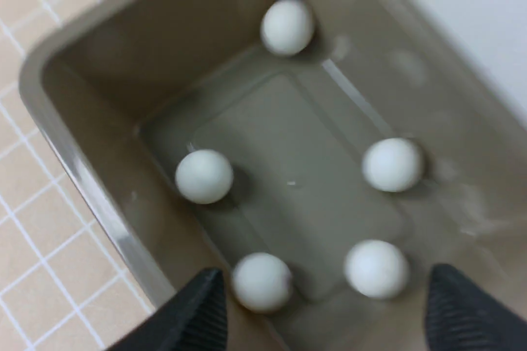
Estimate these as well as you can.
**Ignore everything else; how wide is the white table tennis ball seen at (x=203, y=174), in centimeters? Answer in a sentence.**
The width across the white table tennis ball seen at (x=203, y=174) works out to 4.1 cm.

